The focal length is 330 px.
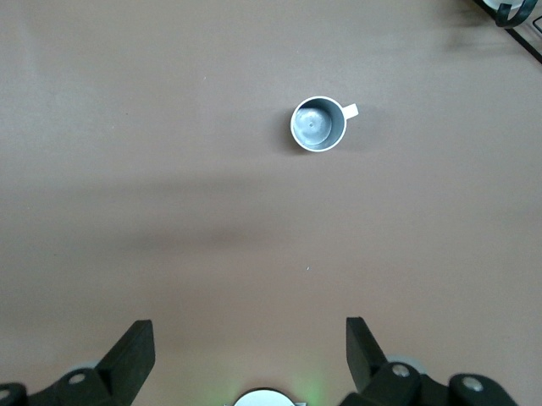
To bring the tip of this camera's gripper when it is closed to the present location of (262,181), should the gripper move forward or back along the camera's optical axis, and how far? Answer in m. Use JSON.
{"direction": "forward", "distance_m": 0.437}

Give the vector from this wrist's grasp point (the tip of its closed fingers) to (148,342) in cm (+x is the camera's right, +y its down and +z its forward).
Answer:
(-4.5, 0.2, -1.8)

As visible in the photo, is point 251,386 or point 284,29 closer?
point 284,29

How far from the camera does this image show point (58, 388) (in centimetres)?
9.9

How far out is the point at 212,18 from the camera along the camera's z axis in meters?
0.54

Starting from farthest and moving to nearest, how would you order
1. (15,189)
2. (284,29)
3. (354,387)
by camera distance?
(354,387), (15,189), (284,29)

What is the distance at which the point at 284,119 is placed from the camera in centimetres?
57.5

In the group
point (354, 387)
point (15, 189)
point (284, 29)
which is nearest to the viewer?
point (284, 29)

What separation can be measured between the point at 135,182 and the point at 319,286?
1.324 feet

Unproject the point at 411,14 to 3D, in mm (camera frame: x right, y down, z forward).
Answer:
(227, -312, 533)

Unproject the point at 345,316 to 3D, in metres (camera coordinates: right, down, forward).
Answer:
(0.148, 0.230, 0.666)

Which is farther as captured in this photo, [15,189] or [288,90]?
[15,189]

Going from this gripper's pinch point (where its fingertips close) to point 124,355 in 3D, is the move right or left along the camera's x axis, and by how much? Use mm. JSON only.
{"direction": "left", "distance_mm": 44}

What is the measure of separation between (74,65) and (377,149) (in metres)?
0.54

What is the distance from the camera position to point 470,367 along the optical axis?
0.69 meters

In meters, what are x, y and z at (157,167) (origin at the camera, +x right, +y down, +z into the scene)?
(-0.209, -0.066, 0.595)

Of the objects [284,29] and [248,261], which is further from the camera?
[248,261]

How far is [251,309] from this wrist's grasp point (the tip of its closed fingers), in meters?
0.52

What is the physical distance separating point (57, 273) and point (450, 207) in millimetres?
773

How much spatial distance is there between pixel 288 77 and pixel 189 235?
340mm

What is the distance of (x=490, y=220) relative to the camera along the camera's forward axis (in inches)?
24.27

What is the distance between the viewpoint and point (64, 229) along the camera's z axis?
62.3cm

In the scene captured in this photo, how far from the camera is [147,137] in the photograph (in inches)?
22.91

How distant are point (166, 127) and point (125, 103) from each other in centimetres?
8.0

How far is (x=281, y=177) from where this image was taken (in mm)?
599

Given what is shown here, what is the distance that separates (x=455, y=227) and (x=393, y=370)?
601 mm

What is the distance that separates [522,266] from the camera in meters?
0.64
